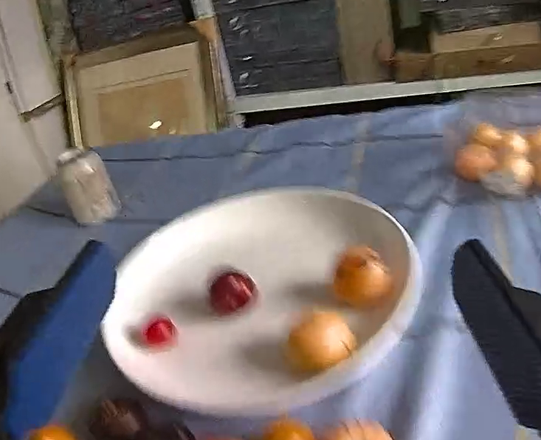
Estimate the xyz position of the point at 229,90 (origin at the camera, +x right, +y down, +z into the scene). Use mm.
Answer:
(-140, -431, 1476)

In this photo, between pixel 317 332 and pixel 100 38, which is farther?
pixel 100 38

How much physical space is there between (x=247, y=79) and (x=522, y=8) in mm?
919

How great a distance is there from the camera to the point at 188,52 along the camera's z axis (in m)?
1.361

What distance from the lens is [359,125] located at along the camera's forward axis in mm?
626

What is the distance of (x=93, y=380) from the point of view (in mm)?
342

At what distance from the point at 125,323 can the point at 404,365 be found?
0.725 feet

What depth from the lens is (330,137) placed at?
2.032ft

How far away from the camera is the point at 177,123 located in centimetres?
146.3

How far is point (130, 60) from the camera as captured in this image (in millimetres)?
1431

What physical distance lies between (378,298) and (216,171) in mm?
346

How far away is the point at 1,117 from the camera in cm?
138.2

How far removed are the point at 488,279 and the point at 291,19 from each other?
54.24 inches

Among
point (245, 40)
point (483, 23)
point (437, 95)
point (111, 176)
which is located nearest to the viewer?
point (111, 176)

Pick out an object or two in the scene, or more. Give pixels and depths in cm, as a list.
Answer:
- small red tomato [161, 333]: 34.2 cm
- white oval ceramic plate [289, 221]: 44.9 cm
- yellow round fruit [319, 340]: 28.4 cm
- orange-yellow persimmon [362, 275]: 33.4 cm
- dark red plum [235, 290]: 35.0 cm

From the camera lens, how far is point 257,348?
1.098 ft

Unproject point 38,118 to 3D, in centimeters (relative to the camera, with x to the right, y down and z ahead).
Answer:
(-88.4, -34.6, 153.0)

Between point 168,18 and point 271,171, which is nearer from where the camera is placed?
point 271,171
